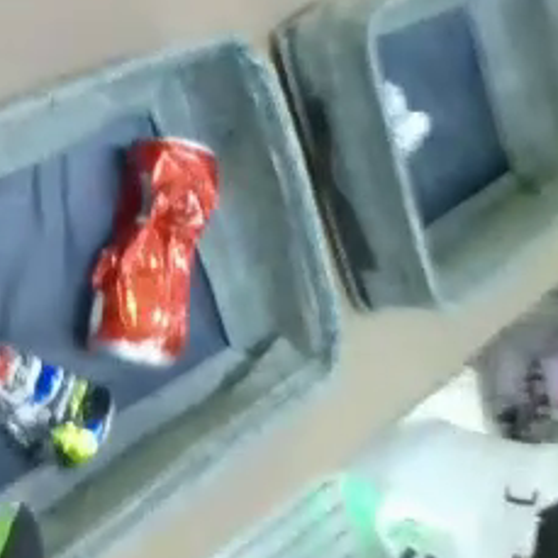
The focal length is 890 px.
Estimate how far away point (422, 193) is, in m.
0.697
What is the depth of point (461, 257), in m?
0.681
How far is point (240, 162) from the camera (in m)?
0.539
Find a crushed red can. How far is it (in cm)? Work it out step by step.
Location: (140, 322)
Edges: (128, 358), (176, 139)
Apparent size = √((176 − 128)² + (358 − 139)²) = 224 px
Real size ≈ 12.3 cm
Depth = focal length × real size ÷ apparent size = 890 × 12.3 ÷ 224 = 48.9 cm
